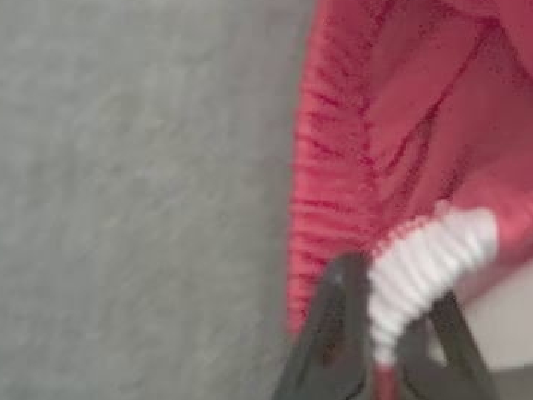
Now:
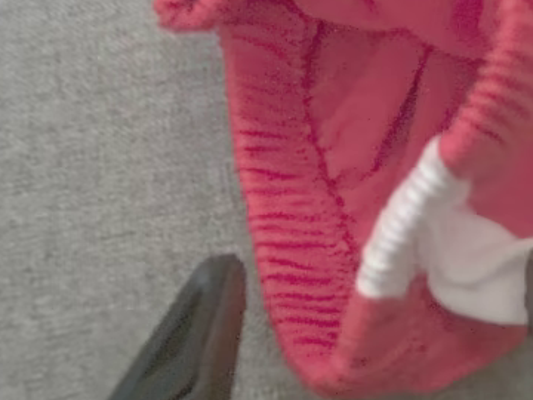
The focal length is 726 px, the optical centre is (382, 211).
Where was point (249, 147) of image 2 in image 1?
moved
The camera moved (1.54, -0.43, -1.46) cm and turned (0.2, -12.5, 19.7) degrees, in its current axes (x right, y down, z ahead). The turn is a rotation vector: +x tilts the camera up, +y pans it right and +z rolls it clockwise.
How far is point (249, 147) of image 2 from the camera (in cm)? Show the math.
In image 1: it moved, so can't triangulate
Depth by eye: about 11.8 cm
